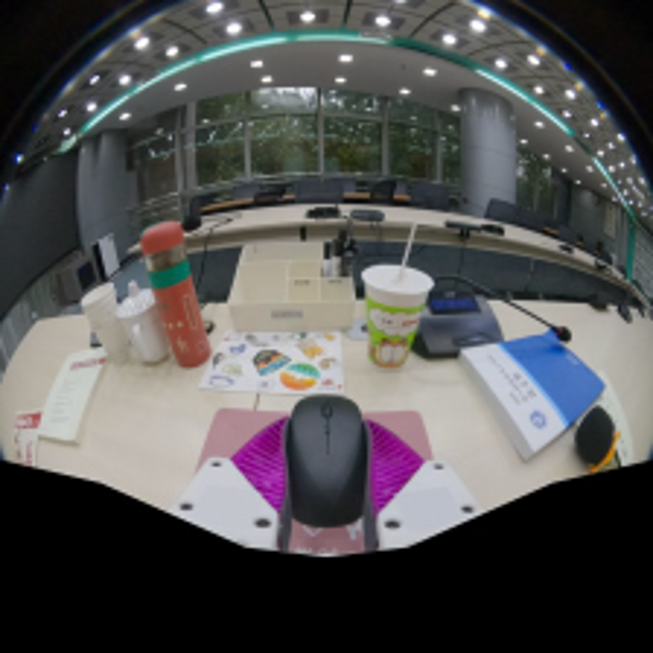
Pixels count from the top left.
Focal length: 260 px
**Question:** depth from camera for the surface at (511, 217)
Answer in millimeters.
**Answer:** About 2485 mm.

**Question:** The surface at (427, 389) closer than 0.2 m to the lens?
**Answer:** No.

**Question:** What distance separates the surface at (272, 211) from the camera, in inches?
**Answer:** About 72.6 in.

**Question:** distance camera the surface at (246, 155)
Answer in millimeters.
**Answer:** About 3739 mm.

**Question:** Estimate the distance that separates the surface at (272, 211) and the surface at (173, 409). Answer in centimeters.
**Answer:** About 186.7 cm.

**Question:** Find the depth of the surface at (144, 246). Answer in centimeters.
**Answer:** About 25.8 cm.

